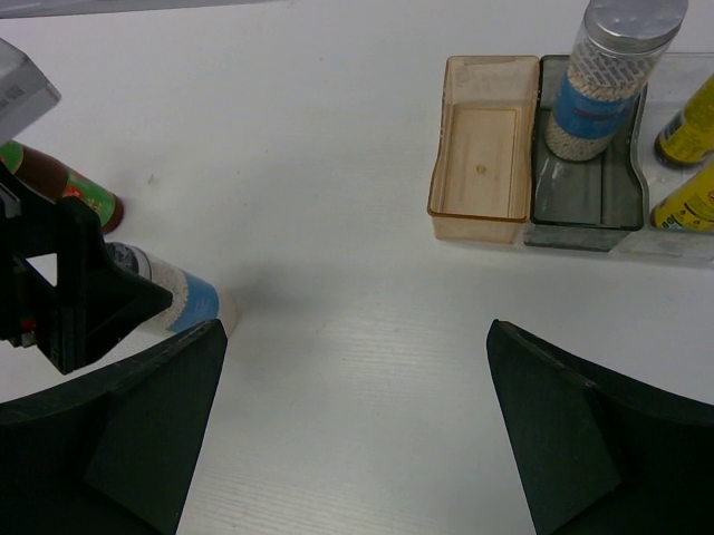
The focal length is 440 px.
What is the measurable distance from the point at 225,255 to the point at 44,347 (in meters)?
0.224

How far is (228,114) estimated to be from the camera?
0.513 metres

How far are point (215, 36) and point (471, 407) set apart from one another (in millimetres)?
529

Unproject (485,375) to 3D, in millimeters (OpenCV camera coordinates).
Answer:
(113, 93, 373)

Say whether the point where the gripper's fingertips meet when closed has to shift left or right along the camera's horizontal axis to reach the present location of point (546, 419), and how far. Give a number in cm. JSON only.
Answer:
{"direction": "right", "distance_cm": 4.4}

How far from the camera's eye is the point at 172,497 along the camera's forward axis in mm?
109

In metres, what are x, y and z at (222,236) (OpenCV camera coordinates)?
(-0.138, -0.031, 0.465)

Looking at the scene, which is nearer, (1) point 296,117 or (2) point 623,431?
(2) point 623,431

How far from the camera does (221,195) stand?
0.481m

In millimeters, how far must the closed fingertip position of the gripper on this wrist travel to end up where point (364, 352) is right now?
257

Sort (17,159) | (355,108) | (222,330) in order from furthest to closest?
(355,108), (17,159), (222,330)

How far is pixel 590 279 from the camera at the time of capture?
0.379m

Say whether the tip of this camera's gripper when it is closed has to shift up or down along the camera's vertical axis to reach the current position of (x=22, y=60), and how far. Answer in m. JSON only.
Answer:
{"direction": "up", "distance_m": 0.110}

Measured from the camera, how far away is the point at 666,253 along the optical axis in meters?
0.364

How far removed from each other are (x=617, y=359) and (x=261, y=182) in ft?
1.235

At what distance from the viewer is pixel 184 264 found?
0.464 m

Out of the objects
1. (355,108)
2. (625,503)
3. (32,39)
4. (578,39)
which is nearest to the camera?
(625,503)

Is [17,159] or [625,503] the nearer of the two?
[625,503]

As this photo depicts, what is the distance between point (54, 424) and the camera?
0.068 meters

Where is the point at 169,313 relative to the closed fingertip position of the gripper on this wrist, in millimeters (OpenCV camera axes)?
(-140, 16, 184)

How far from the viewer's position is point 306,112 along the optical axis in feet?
1.611

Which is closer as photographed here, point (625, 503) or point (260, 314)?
point (625, 503)

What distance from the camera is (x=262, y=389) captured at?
0.408 meters

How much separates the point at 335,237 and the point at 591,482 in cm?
36.9

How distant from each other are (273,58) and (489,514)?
522 millimetres

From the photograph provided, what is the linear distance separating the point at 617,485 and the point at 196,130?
535mm

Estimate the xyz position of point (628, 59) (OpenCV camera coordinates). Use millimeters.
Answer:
(181, -136, 286)
